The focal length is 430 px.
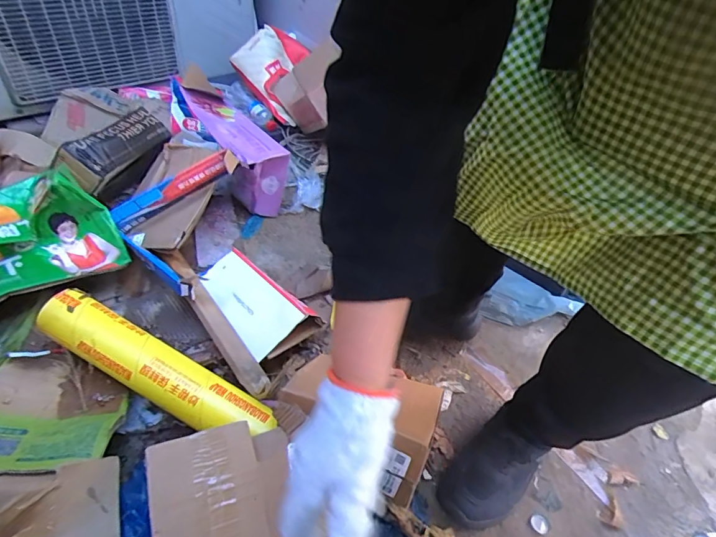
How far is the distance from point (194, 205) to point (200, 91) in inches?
13.98

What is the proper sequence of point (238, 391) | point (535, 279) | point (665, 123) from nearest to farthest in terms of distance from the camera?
point (665, 123) < point (238, 391) < point (535, 279)

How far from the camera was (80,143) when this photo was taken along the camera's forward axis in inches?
34.71

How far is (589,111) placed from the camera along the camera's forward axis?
1.271 feet

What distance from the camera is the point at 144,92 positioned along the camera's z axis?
1.440m

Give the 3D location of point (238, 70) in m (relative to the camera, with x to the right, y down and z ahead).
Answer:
(-0.427, -0.707, 1.528)

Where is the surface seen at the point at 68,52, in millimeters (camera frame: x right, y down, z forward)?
(-842, -627, 1243)

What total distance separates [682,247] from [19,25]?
4.892 feet

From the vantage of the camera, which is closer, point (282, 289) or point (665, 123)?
point (665, 123)

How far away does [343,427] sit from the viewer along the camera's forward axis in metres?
0.295

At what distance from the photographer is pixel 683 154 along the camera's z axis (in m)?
0.337

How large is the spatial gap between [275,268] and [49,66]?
926mm

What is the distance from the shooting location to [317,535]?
1.033 feet

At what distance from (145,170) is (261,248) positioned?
0.343m

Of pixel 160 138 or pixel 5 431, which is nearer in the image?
pixel 5 431

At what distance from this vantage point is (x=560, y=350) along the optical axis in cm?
59.1

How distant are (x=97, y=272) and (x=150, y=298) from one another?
11.6cm

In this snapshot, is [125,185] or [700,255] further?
[125,185]

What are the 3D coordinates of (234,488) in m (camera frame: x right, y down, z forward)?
(-0.147, 0.261, 0.506)

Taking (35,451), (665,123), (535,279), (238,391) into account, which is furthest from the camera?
(535,279)

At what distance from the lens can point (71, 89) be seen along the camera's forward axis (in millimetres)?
1293

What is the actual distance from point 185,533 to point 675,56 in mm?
627

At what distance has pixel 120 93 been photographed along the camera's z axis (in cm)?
139.5
